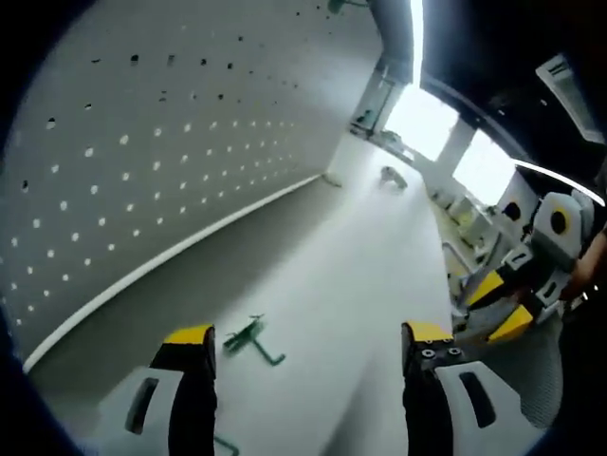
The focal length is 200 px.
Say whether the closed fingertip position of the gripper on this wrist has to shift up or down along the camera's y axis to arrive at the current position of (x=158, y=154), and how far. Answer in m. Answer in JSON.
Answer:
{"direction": "up", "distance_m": 0.105}

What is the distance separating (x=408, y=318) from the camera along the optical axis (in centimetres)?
22.3

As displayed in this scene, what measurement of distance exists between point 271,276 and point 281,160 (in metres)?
0.16

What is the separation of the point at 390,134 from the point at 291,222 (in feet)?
13.10

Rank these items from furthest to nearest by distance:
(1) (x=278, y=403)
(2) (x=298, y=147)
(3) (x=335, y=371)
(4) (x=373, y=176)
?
(4) (x=373, y=176)
(2) (x=298, y=147)
(3) (x=335, y=371)
(1) (x=278, y=403)

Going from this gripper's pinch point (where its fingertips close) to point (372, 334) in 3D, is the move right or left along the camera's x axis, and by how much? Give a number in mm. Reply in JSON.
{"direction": "right", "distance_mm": 74}

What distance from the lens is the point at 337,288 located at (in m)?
0.23

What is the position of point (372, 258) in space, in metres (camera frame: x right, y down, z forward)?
(0.100, 0.041, 0.295)

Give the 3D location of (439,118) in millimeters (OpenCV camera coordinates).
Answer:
(3500, -2992, 3813)

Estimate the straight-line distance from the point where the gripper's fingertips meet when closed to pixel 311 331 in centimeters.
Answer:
6.5

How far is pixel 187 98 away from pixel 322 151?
0.32 metres

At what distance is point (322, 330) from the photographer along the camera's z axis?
0.18m

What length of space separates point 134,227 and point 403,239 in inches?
17.10

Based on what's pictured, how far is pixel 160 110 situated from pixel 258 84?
0.09 m

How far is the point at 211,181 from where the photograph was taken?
176 millimetres

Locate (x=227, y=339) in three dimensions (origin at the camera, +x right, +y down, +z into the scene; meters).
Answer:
(-0.065, 0.087, 0.138)

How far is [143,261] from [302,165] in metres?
0.29

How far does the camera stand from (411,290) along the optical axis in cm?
27.2

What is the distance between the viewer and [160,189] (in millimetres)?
125

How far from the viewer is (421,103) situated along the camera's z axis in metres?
3.83

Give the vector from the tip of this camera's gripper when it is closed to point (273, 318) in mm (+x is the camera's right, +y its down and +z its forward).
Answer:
(-27, 28, 46)

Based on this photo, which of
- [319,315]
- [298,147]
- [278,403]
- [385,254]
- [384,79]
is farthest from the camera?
[384,79]

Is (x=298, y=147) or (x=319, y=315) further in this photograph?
(x=298, y=147)

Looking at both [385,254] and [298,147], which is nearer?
[298,147]

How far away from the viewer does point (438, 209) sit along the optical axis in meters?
4.39

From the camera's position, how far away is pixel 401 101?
4.00 m

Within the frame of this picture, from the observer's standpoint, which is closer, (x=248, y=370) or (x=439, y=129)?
(x=248, y=370)
